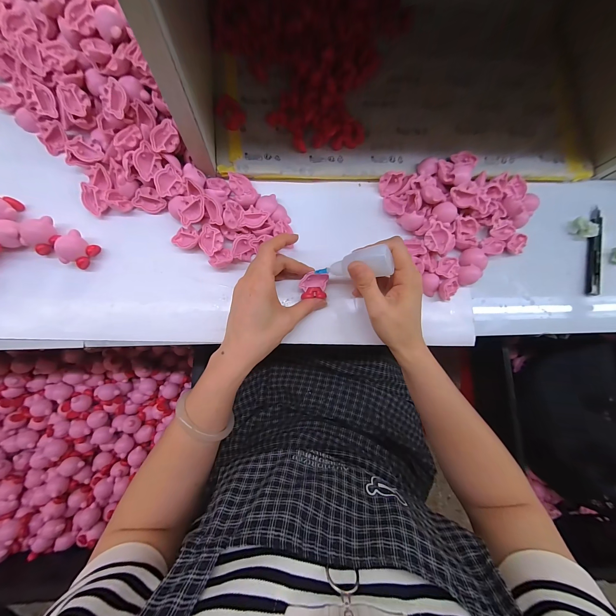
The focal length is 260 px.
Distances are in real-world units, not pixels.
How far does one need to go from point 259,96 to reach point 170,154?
5.91 inches

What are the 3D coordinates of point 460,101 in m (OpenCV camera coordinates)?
(0.220, -0.297, 0.373)

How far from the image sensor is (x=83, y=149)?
29.6 cm

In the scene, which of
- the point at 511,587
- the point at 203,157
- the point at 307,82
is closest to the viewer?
the point at 511,587

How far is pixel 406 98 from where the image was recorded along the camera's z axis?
37.2 cm

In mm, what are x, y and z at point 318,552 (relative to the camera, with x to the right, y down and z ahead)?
(8, 188, 199)

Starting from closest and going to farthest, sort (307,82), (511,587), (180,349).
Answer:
(511,587) → (307,82) → (180,349)

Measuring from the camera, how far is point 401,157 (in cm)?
35.3

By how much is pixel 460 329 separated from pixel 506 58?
41.8 centimetres

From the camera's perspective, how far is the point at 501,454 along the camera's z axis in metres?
0.28

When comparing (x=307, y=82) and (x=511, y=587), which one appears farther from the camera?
(x=307, y=82)

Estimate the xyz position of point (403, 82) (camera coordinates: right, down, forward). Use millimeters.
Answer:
(138, -328, 375)

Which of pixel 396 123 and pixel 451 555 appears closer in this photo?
pixel 451 555

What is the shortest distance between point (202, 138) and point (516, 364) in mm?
670

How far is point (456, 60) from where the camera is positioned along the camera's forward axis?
1.250 feet

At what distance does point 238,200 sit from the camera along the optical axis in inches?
12.31

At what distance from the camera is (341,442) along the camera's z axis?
364 mm

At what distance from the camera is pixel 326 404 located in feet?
1.30

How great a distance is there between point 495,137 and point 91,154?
20.90 inches

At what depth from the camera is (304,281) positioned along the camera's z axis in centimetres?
31.4

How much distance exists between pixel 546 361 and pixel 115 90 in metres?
0.77

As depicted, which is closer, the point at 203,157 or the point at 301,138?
the point at 203,157

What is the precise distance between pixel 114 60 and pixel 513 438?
0.73 metres
